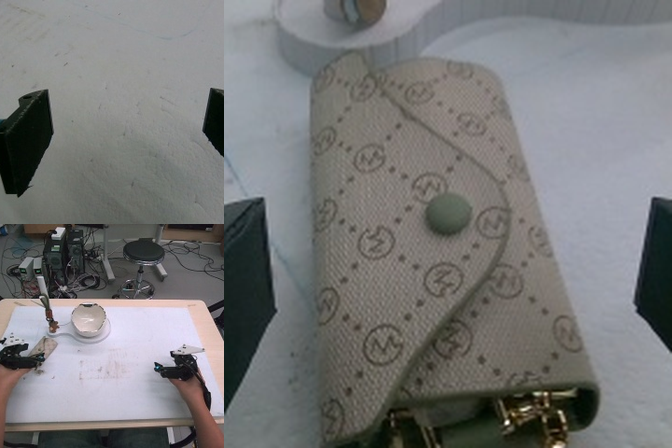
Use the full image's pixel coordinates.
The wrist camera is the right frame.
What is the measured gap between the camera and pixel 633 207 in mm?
163

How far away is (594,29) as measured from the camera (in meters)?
0.21

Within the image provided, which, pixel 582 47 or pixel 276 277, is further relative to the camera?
pixel 582 47

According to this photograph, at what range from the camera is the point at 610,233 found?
15.7 cm

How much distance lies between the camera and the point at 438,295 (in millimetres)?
106

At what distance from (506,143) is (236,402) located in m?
0.10

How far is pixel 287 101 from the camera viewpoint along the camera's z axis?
17.7 centimetres

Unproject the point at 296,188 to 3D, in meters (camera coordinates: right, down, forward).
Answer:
(-0.048, -0.011, 0.156)

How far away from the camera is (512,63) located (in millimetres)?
198

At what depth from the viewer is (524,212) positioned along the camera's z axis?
0.13 metres

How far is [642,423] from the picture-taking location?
126 millimetres

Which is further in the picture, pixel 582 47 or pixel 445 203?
pixel 582 47

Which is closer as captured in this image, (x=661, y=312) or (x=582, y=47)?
(x=661, y=312)

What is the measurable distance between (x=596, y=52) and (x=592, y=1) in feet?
0.07

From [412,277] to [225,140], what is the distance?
0.10m

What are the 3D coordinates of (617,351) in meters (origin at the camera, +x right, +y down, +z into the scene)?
(0.044, 0.033, 0.135)

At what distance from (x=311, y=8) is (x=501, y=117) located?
92mm
